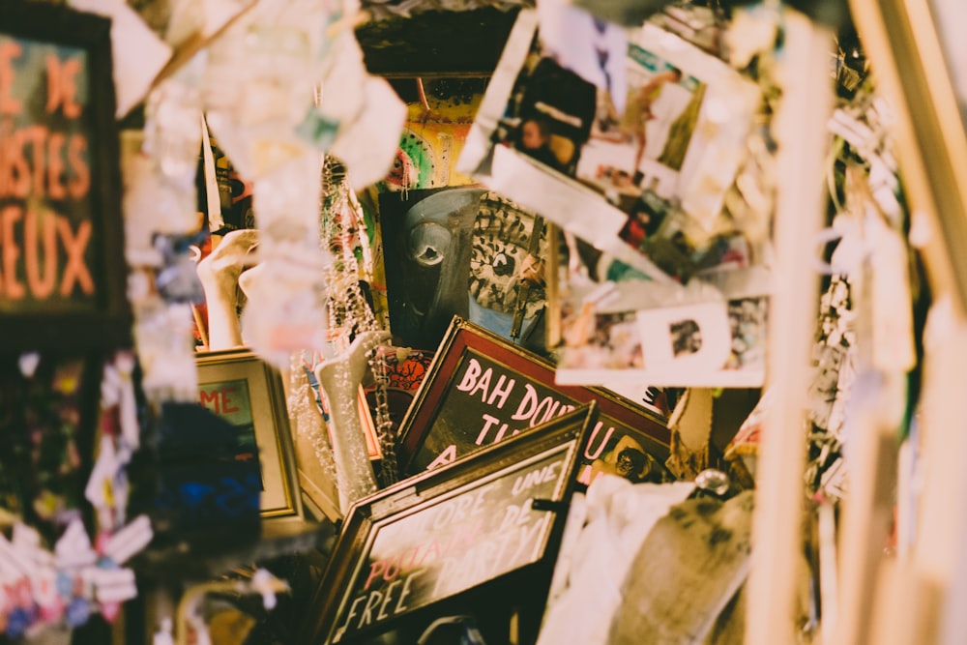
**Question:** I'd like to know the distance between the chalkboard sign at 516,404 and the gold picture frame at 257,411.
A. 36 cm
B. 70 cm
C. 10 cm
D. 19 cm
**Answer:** A

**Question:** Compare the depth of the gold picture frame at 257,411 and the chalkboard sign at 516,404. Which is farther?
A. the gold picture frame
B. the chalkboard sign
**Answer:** B

